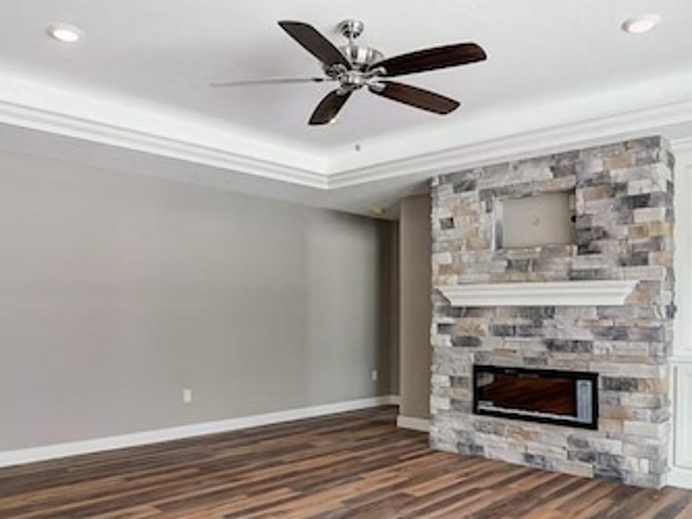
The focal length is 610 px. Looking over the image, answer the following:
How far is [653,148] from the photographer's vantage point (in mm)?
4517

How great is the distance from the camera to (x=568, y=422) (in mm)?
4762

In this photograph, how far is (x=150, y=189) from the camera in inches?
233

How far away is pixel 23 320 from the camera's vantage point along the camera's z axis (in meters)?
5.04

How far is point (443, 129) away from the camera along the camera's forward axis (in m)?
5.31

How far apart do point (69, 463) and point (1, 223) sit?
2.05m

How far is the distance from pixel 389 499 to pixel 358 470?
80cm

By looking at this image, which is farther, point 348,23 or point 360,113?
point 360,113

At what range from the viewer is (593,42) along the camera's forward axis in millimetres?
3668

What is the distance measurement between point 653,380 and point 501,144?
2.15 meters

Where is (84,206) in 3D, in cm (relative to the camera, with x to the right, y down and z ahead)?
(-233, -46, 547)

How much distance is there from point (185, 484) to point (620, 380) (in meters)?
3.33

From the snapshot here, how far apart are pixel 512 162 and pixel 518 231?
59cm

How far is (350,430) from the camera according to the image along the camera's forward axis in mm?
6370

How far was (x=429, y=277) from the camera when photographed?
6502 millimetres

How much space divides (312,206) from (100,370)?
124 inches

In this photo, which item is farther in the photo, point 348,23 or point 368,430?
point 368,430

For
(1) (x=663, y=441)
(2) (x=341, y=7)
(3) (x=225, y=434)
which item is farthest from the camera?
(3) (x=225, y=434)

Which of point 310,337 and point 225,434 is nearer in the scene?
point 225,434

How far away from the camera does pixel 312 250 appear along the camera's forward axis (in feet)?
24.3

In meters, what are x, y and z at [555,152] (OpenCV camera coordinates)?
(1.69, -0.85, 4.95)

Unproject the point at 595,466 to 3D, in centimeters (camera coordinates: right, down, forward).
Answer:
(191, 159, 457)

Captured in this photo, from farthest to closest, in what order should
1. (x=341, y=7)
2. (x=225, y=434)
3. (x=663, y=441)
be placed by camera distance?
(x=225, y=434) > (x=663, y=441) > (x=341, y=7)
